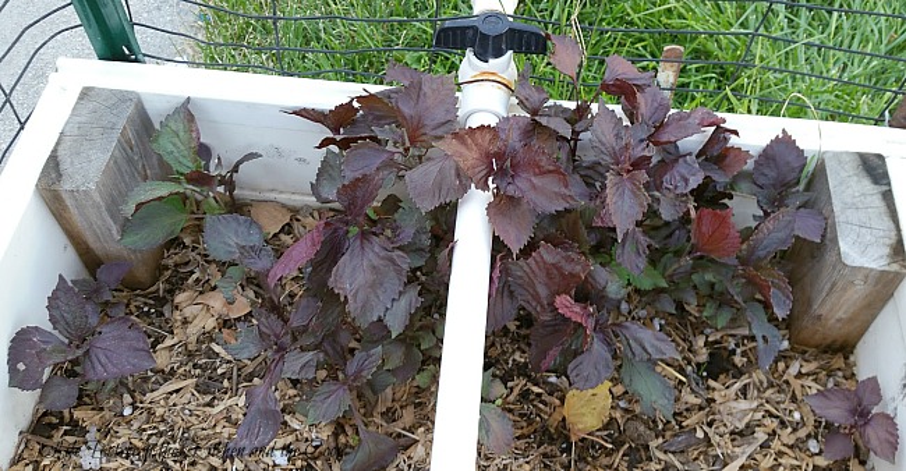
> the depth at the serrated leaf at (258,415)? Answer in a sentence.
I'd say 37.8 inches.
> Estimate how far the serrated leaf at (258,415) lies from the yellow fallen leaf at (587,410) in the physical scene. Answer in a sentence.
I get 9.3 inches.
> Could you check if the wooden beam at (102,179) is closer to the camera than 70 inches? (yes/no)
yes
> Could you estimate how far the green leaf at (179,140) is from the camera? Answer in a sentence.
I'd say 40.2 inches.
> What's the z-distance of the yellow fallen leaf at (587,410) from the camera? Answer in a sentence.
The yellow fallen leaf at (587,410) sits about 39.3 inches away.
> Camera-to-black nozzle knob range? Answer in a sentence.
It's 38.3 inches away.
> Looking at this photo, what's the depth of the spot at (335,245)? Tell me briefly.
38.1 inches, roughly.
